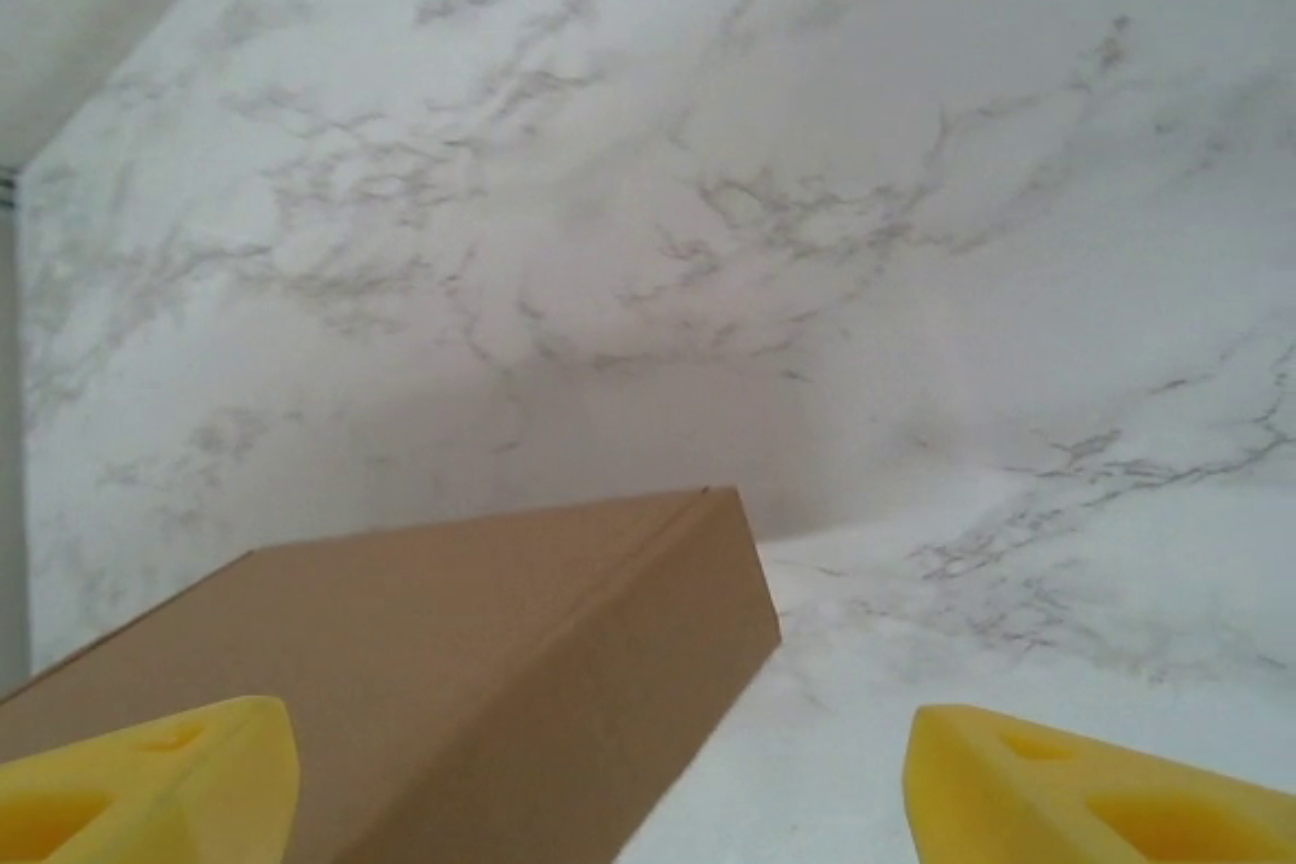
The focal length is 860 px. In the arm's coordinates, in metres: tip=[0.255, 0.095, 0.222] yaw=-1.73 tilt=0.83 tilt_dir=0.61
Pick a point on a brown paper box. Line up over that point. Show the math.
Brown paper box: pixel (443, 690)
Spot straight below the gripper: (1029, 600)
Offset right in the image ~ -0.075 m
Offset up in the image ~ -0.010 m
Image right, in the arm's axes = (cos(yaw), sin(yaw)) = (cos(-1.73), sin(-1.73)) = (-0.159, -0.987)
Image up, in the arm's axes = (-sin(yaw), cos(yaw)) = (0.987, -0.159)
Move = offset right * image right + offset up * image up = -0.075 * (-0.159, -0.987) + (-0.010) * (0.987, -0.159) = (0.002, 0.076) m
New position = tip + move = (0.255, 0.095) + (0.002, 0.076) = (0.257, 0.171) m
Length of the move = sqrt(0.002**2 + 0.076**2) = 0.076 m
Lined up before the move (within 0.02 m)? 0.076 >= 0.02, so no
